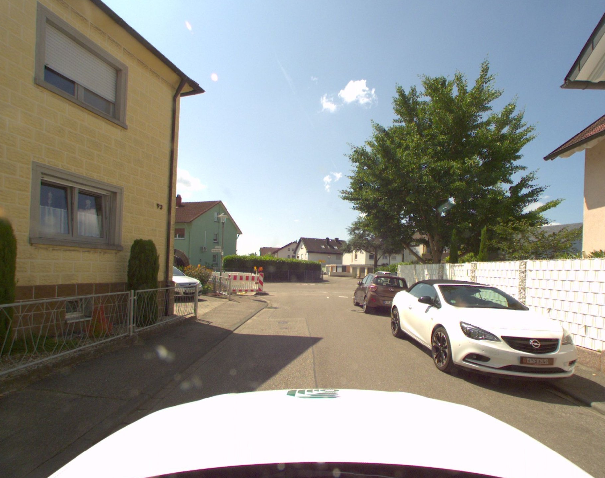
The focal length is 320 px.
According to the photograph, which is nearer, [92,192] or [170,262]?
[92,192]

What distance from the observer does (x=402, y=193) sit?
589 inches

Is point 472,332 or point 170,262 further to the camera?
point 170,262

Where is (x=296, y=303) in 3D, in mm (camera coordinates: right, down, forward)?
(-267, 2941, 14511)

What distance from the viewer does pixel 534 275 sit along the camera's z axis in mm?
7069

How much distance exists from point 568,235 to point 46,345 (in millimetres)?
13880

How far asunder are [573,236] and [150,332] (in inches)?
480

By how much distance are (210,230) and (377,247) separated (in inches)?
1170

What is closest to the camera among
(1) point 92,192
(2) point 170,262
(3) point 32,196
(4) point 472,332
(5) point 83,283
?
(4) point 472,332

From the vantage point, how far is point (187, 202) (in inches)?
1736

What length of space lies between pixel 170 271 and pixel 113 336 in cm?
396

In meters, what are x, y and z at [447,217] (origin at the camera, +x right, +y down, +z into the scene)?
(7.48, -1.07, 16.48)

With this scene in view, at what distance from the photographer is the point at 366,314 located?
36.9 ft

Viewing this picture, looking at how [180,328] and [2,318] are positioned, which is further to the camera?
[180,328]

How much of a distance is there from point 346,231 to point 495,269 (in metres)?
51.2

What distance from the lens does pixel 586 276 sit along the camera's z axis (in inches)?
228

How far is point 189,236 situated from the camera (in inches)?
1478

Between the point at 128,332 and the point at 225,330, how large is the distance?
234 centimetres

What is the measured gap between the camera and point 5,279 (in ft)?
15.6

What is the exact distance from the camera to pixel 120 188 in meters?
7.80

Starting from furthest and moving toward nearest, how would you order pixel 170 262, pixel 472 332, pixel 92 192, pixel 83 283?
pixel 170 262, pixel 92 192, pixel 83 283, pixel 472 332

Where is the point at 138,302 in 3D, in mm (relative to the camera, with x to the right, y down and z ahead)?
(-3757, 1452, 7362)

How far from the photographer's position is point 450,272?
11497mm
